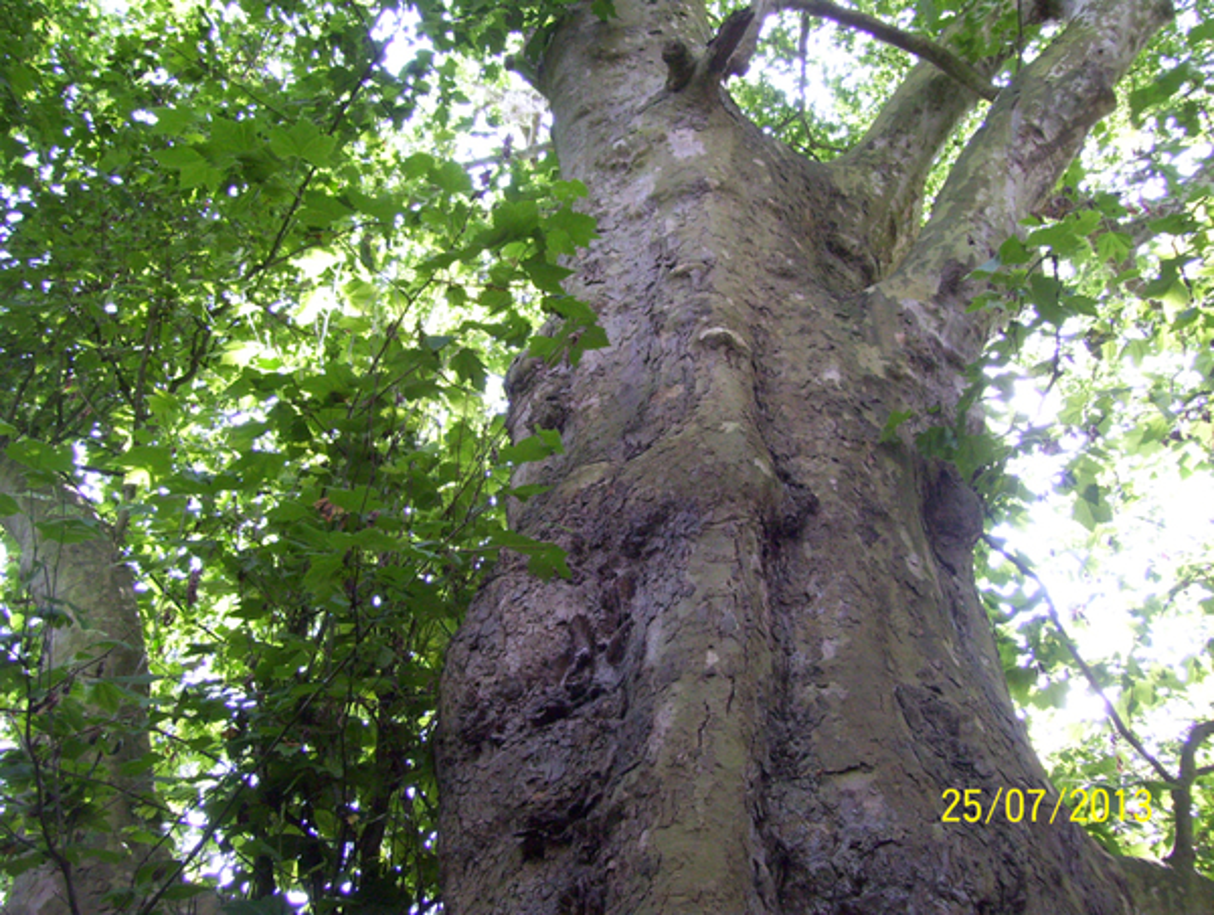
The actual length of the knot on trunk at (951, 517) is close to 30 centimetres.
The knot on trunk at (951, 517) is at a depth of 263 centimetres.
